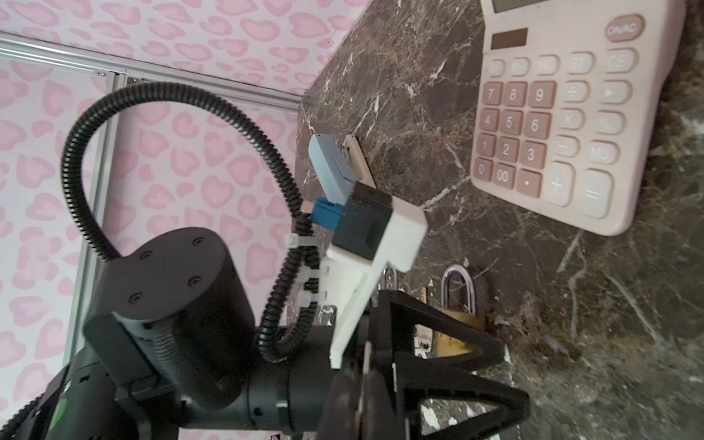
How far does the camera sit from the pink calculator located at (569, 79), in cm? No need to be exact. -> It's about 20 cm away.
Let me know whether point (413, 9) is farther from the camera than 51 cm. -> No.
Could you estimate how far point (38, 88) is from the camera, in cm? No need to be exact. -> Its depth is about 74 cm.
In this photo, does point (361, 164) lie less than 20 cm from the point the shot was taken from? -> No.
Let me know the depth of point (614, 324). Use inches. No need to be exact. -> Looks like 8 in.
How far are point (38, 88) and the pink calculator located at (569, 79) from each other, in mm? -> It's about 949 mm.
